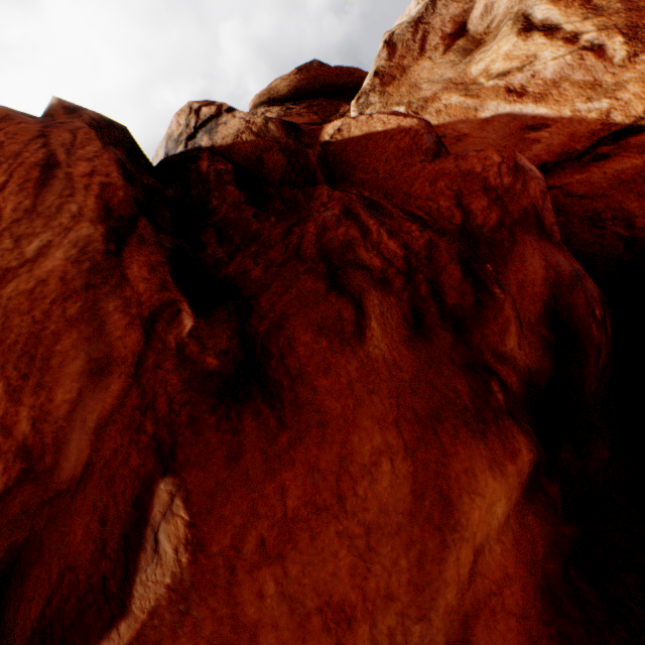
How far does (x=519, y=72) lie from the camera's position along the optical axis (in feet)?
24.1

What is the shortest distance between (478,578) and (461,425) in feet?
3.26

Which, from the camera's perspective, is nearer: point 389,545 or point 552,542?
point 389,545

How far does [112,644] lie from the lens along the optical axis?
1.71 m

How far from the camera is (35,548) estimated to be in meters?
2.25

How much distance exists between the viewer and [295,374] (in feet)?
7.47

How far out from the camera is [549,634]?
2.16 m

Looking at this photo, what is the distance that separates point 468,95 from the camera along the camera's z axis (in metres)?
7.76

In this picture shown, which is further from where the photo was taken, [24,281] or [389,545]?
[24,281]

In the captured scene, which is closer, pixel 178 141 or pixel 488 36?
pixel 178 141

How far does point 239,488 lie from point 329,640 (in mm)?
910

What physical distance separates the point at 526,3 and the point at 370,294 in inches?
366

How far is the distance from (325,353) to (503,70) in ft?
29.7

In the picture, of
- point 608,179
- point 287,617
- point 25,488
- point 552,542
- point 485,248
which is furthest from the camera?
point 608,179

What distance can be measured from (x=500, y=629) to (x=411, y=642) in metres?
0.73

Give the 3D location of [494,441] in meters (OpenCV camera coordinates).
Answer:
(1.40, 0.98, 2.63)

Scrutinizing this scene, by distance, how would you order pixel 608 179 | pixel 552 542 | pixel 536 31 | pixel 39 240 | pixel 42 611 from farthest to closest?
pixel 536 31
pixel 608 179
pixel 39 240
pixel 552 542
pixel 42 611

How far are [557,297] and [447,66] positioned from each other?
25.4ft

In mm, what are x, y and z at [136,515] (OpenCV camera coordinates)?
(-1087, 1128, 1885)

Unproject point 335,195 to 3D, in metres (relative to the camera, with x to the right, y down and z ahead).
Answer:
(0.17, -1.77, 4.47)

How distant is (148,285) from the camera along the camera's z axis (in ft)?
9.19

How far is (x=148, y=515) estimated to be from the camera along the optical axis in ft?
6.07

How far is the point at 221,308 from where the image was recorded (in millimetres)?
3023
